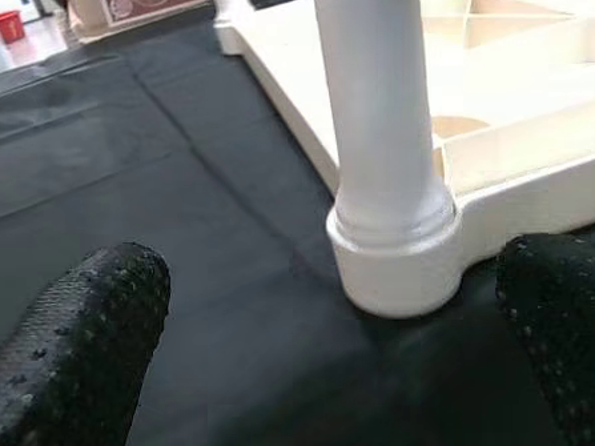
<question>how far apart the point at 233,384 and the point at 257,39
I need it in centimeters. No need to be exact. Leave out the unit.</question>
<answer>38</answer>
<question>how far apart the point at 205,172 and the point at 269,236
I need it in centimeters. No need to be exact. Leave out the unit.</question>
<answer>9</answer>
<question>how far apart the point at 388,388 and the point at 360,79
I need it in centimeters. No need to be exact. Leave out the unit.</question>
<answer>10</answer>
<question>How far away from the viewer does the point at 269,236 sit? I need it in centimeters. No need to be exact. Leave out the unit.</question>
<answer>27</answer>
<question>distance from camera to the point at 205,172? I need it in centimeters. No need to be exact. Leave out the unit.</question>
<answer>34</answer>
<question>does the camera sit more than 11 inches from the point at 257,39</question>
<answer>Yes.</answer>
